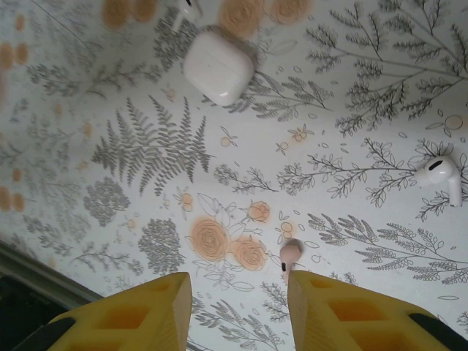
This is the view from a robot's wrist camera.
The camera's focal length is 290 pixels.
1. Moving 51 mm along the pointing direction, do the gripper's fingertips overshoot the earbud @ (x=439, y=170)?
No.
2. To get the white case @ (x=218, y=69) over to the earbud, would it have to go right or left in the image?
Right.
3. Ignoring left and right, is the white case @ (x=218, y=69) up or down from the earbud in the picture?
Up.
